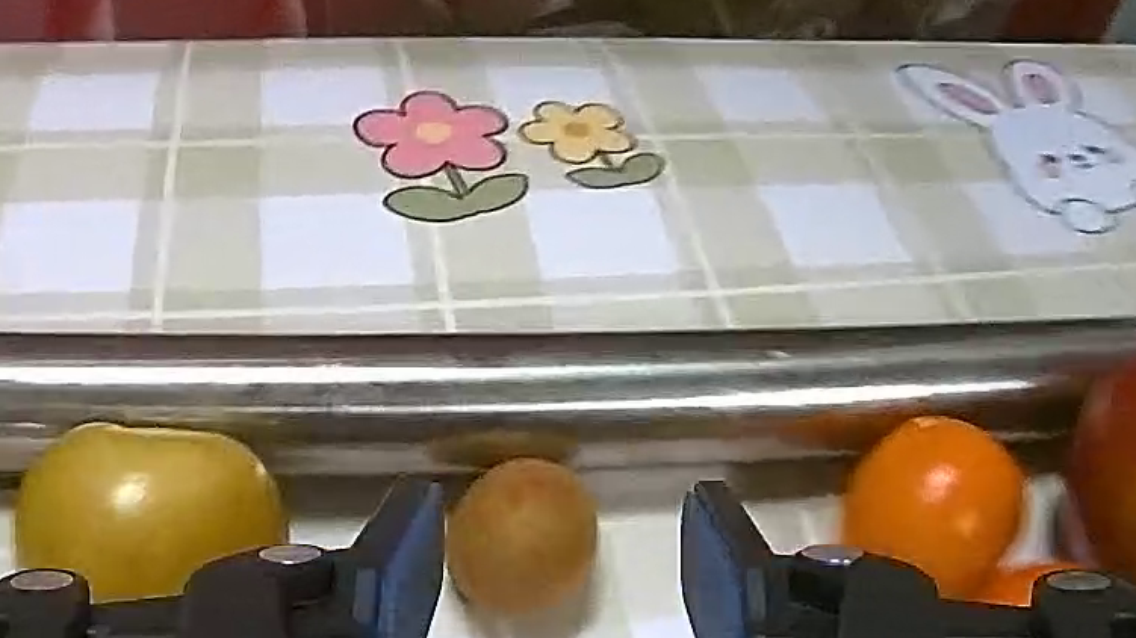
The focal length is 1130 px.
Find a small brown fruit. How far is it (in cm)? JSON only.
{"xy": [524, 534], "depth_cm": 18.8}
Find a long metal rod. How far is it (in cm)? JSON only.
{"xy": [353, 386], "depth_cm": 20.1}
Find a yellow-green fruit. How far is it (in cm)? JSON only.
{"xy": [147, 510], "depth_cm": 15.5}
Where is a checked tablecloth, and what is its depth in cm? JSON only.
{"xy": [274, 244], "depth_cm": 26.1}
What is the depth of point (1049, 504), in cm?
22.6
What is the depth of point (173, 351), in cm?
19.6
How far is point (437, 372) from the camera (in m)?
0.20
